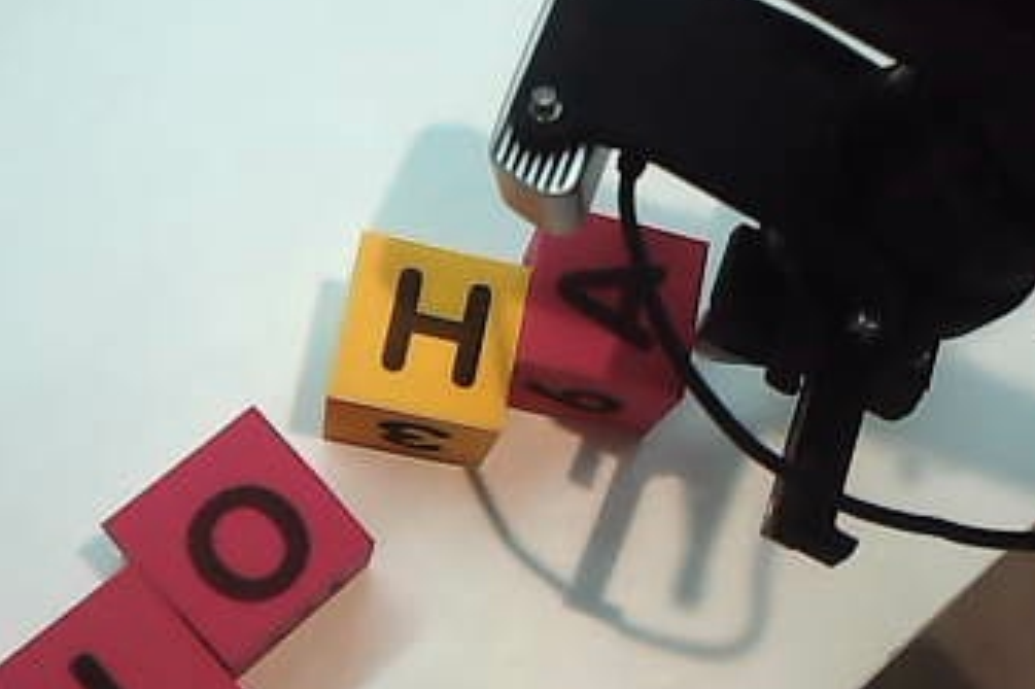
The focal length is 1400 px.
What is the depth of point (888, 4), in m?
0.245
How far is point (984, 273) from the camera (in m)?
0.321
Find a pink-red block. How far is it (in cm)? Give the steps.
Pixel: (239, 536)
Edges: (177, 464), (307, 613)
Size in pixels = sqrt((307 - 177)^2 + (613 - 464)^2) = 198 px
Physical size: about 5.3 cm
Distance from the camera = focal length * physical size / size in pixels = 1400 * 5.3 / 198 = 37.5 cm
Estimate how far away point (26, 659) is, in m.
0.358
